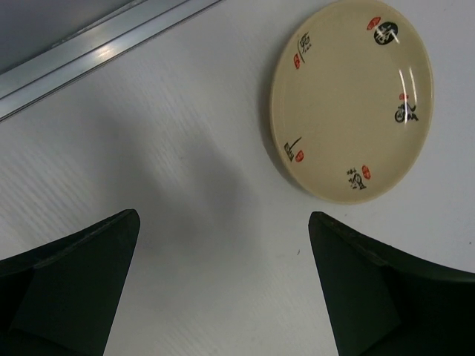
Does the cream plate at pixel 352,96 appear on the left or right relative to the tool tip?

Right.

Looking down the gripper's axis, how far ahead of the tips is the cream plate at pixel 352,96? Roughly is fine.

12 cm.

